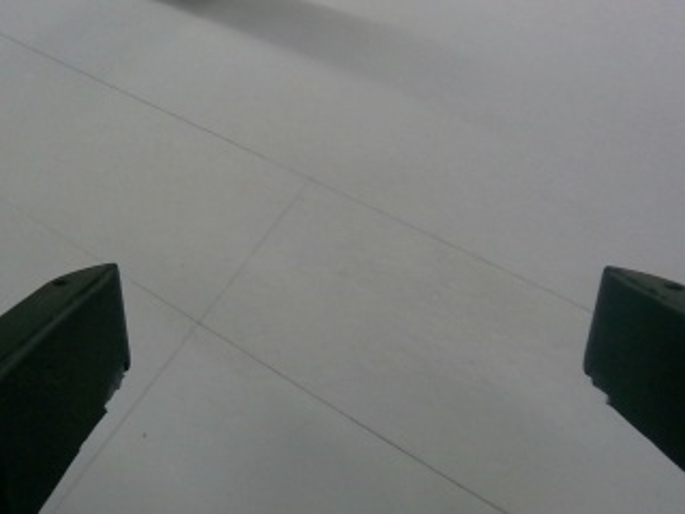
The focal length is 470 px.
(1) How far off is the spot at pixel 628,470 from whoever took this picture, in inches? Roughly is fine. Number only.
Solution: 7
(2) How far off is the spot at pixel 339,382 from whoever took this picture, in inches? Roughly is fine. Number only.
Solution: 7
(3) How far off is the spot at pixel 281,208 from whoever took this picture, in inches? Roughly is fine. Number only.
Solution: 9
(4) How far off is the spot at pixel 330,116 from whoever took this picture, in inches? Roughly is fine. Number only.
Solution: 10
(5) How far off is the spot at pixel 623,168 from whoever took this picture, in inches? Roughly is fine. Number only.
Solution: 10
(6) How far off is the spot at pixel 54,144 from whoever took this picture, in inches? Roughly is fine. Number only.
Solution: 10
